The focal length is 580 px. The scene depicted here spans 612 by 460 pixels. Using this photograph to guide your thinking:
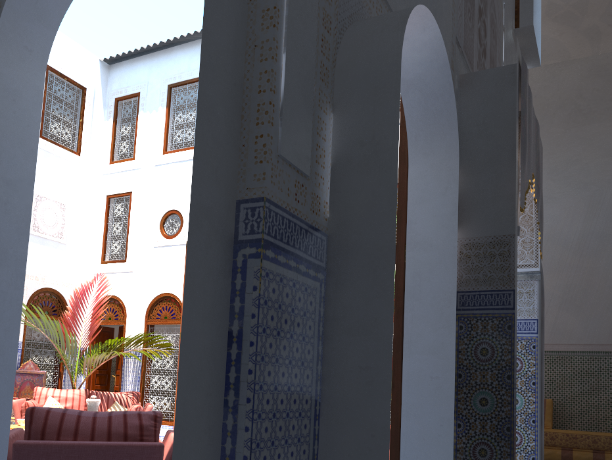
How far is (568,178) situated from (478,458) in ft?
19.8

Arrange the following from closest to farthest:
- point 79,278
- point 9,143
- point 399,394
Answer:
1. point 9,143
2. point 399,394
3. point 79,278

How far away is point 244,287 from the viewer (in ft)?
3.87

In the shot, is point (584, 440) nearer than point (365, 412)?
No

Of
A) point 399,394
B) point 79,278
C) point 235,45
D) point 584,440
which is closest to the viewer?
point 235,45

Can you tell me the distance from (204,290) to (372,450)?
547mm

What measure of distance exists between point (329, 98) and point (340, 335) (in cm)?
61

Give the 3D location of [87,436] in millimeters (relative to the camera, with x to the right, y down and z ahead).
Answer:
(-908, 850, 2289)

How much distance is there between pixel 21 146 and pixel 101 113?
744cm

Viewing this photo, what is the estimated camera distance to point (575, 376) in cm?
694

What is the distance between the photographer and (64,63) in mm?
8062

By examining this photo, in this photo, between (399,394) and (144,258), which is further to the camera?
(144,258)

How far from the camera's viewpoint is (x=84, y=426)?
2308 millimetres

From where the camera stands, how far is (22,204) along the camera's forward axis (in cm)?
152

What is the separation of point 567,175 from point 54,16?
7279mm

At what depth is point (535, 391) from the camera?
3.44 metres

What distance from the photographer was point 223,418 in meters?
1.12

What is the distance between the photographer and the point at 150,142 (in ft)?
26.4

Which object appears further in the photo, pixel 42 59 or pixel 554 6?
pixel 554 6

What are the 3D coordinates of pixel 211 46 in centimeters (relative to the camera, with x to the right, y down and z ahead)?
(-19, -36, 122)

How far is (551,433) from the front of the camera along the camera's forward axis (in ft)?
20.6

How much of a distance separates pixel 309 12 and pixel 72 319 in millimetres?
5989

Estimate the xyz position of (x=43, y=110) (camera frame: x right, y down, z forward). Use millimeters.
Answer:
(-3323, -1487, 7655)
